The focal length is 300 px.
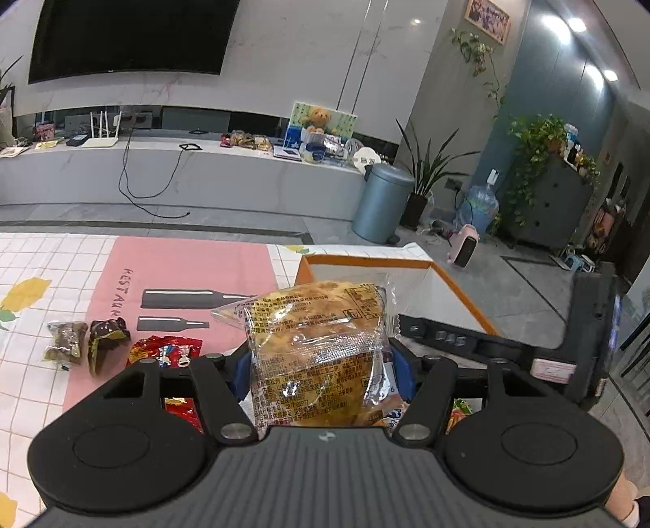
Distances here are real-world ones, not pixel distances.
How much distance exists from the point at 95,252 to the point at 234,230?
3.260 feet

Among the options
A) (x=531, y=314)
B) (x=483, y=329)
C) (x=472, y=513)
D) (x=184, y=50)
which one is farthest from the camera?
(x=531, y=314)

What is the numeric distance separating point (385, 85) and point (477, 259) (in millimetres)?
1301

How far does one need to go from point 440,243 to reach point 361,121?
0.950 meters

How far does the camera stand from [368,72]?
1509 millimetres

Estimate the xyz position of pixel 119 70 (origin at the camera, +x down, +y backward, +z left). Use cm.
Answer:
(-102.7, -101.1, 105.6)

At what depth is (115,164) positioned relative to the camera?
3.833 ft

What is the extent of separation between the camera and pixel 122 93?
1158mm

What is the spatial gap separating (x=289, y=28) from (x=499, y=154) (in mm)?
1879

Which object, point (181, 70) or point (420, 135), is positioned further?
point (420, 135)

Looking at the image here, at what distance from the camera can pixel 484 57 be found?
1563mm

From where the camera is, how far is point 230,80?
1.340 m

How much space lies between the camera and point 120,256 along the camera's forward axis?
42.8cm

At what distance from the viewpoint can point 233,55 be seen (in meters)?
1.250

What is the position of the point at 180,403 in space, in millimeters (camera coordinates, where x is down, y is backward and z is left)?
(130, -255, 144)

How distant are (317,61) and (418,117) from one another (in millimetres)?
774

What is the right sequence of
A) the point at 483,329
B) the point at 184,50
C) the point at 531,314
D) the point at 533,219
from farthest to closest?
the point at 533,219
the point at 531,314
the point at 184,50
the point at 483,329

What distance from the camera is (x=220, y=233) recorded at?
4.425 feet

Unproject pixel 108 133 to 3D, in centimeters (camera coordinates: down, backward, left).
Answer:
(-75.2, -120.1, 118.7)

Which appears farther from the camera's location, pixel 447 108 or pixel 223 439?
pixel 447 108

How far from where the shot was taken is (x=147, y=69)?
1071 millimetres

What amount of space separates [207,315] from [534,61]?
9.397 feet
